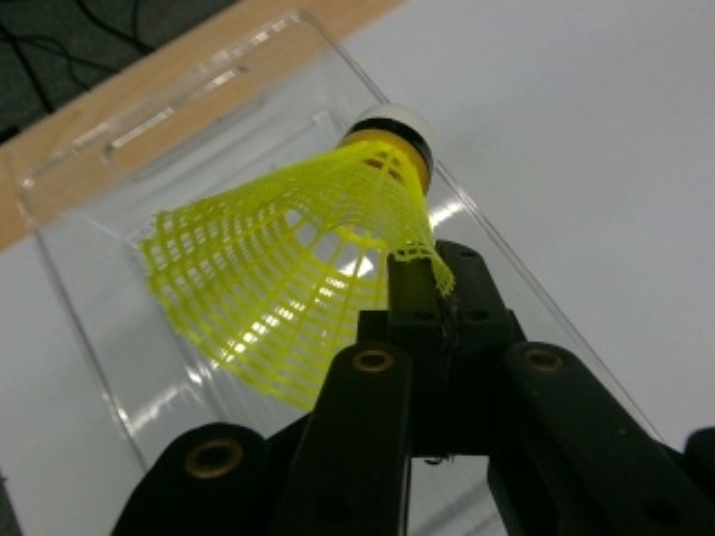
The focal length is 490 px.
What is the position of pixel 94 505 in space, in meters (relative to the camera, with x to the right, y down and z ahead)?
(-0.135, 0.122, 0.254)

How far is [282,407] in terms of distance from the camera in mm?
253

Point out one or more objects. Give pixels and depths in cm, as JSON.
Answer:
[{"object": "tray", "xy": [188, 135], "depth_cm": 30.7}]

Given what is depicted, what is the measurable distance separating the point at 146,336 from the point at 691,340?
28.7 centimetres

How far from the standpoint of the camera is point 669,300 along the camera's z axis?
0.780 ft

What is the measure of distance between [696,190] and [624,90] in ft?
0.234

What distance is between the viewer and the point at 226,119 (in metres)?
0.306

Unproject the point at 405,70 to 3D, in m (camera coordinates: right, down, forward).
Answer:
(0.030, -0.122, 0.296)

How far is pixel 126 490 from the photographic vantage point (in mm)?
254

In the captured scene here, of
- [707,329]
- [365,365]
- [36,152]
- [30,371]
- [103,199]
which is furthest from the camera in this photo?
[36,152]

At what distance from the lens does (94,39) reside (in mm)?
1174

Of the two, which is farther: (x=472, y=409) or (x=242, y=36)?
(x=242, y=36)

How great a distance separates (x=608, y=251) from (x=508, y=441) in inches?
8.35

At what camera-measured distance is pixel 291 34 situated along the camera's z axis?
0.316m

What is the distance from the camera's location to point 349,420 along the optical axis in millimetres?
62

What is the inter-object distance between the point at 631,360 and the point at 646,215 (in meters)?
0.079

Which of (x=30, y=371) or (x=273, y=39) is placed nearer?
(x=30, y=371)

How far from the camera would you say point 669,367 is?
0.229 m
